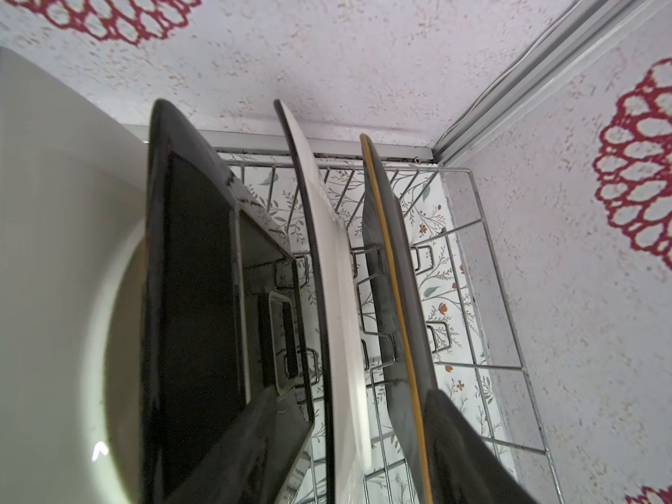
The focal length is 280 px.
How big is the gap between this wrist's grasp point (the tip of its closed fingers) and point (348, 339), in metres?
0.037

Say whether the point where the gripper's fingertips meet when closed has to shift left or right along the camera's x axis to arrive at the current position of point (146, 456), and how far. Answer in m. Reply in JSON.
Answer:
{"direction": "left", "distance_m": 0.063}

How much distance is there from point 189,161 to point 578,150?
41.3 cm

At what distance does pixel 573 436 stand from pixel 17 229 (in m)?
0.535

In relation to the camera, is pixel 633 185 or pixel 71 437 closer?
pixel 71 437

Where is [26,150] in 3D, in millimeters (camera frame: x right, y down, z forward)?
(-104, -32, 100)

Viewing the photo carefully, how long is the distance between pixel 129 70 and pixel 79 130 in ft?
0.786

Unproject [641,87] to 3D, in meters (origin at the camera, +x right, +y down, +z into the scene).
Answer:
(0.310, -0.156, 0.263)

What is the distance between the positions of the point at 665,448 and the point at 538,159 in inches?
12.78

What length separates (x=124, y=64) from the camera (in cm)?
29.1

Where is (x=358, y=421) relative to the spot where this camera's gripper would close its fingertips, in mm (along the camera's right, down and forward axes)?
(6, 26, 38)

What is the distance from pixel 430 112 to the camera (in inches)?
16.69

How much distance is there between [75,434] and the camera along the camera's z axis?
101mm

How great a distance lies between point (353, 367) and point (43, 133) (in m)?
0.147

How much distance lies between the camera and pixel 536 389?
393 millimetres

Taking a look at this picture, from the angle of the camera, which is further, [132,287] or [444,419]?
[132,287]

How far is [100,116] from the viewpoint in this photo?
0.137m

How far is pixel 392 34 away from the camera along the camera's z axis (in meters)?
0.296

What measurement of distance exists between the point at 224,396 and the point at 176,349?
0.029 meters

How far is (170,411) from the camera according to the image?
0.328 feet

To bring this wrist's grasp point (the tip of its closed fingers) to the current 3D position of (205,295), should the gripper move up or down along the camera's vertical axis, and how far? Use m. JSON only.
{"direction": "up", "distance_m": 0.032}

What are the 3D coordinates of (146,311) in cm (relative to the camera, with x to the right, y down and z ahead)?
(-6.5, 1.9, 10.2)

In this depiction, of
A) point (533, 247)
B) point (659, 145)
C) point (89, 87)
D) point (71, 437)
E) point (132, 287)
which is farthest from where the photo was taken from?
point (533, 247)

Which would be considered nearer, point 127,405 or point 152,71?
point 127,405

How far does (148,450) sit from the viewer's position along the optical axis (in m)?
0.093

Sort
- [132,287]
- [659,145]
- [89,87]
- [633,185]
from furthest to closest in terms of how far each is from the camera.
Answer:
[89,87], [633,185], [659,145], [132,287]

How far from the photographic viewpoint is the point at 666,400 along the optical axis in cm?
26.7
